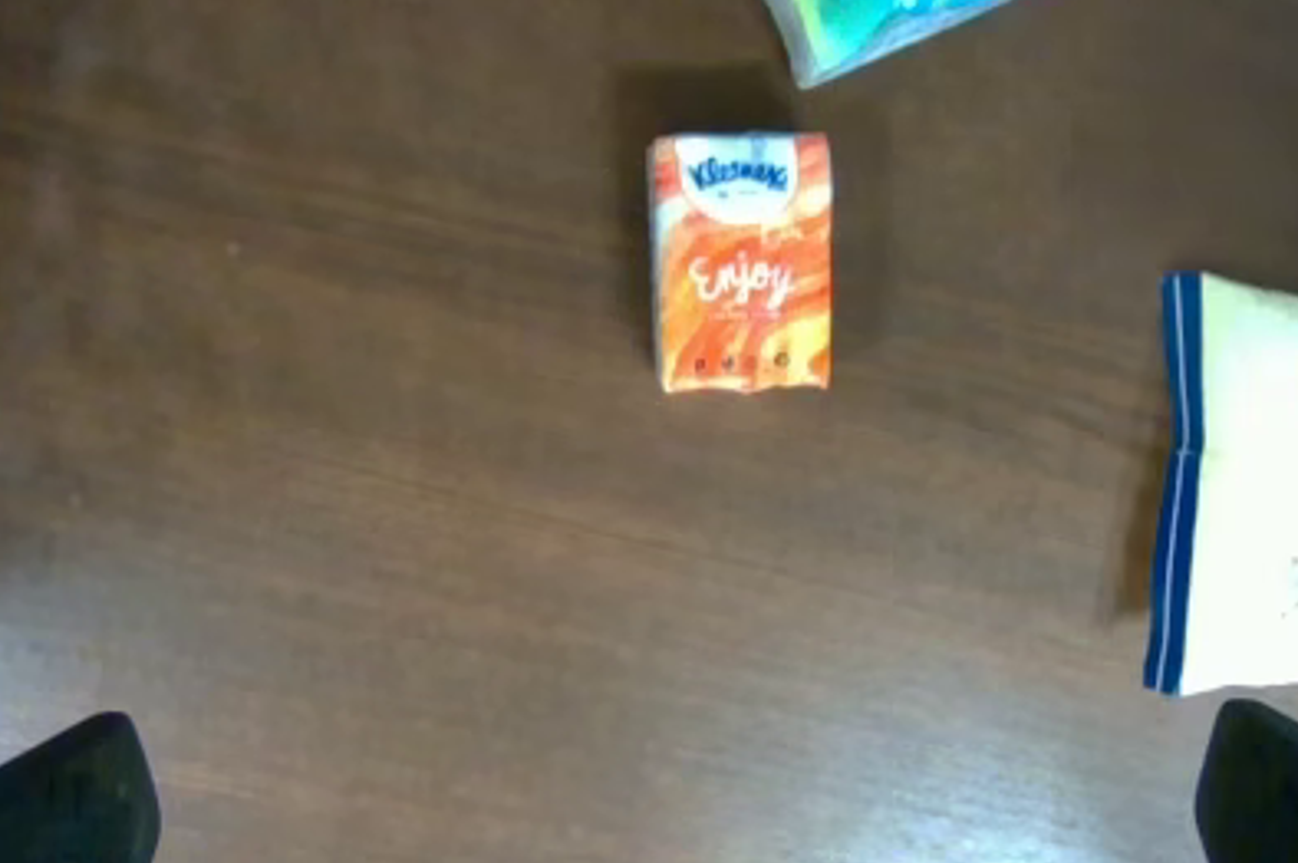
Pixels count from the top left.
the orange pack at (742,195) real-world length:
0.073 m
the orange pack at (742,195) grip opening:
0.050 m
